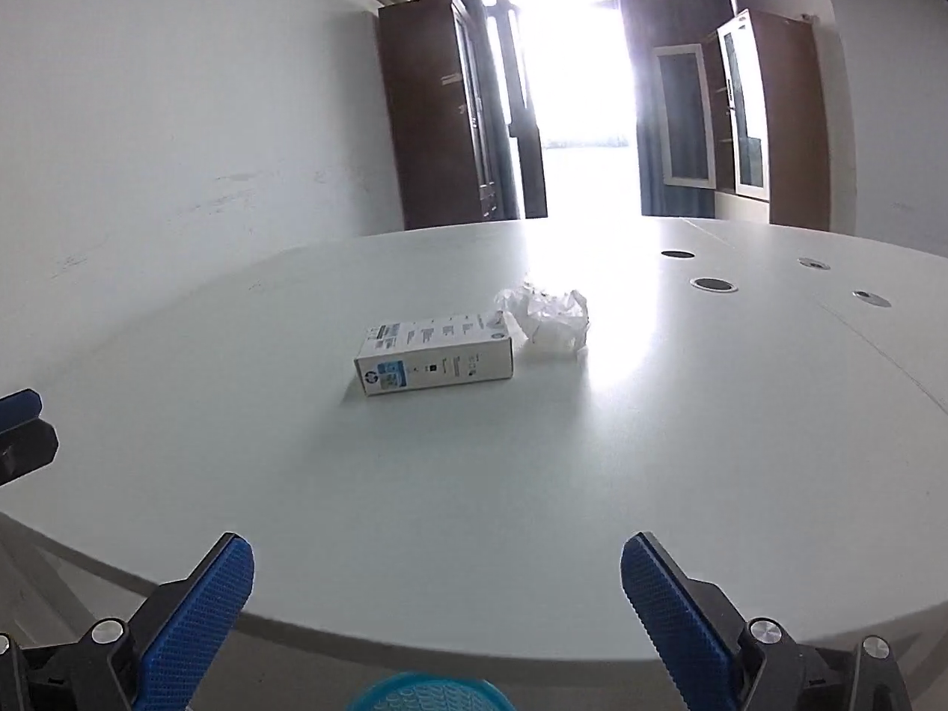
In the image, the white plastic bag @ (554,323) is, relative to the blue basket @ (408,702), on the right.
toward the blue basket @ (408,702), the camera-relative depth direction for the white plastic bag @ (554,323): farther
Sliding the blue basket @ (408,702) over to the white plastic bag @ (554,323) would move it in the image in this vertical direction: up.
